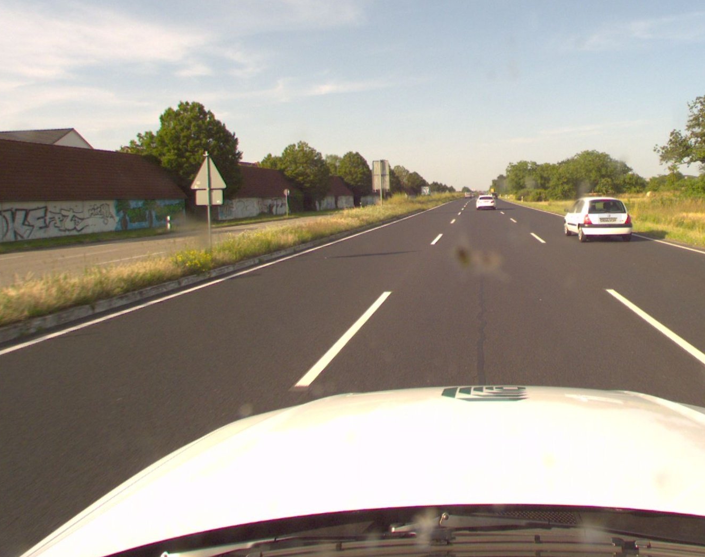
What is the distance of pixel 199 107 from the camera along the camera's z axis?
53.5m

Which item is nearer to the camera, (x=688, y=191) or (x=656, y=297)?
(x=656, y=297)

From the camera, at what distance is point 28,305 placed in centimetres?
748

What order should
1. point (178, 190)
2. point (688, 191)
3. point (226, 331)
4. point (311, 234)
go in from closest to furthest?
point (226, 331) → point (311, 234) → point (688, 191) → point (178, 190)

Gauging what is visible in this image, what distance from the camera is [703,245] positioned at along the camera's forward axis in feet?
39.8

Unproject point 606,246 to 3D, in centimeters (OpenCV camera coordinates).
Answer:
(711, -76, 1334)

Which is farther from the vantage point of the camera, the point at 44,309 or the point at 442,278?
the point at 442,278

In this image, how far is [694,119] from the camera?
33.6 m

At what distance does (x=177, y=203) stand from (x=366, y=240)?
1485 inches

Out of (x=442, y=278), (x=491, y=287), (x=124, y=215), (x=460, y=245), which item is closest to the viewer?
(x=491, y=287)

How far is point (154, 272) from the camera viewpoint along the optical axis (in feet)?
32.5

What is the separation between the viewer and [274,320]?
7086mm

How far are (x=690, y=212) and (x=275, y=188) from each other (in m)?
57.2

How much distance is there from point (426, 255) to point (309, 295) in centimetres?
525

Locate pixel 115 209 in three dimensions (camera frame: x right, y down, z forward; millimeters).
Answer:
(-17440, -5594, 44616)

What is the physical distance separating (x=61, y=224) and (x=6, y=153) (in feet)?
17.7

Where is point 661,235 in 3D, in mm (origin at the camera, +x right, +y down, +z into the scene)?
(10140, -1209, 15193)

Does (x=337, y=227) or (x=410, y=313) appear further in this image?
(x=337, y=227)

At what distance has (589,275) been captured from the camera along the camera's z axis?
8.97 m

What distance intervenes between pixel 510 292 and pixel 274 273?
5.31 m

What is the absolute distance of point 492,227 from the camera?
74.9ft

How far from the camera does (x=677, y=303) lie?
634 centimetres

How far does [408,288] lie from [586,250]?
6.63 metres
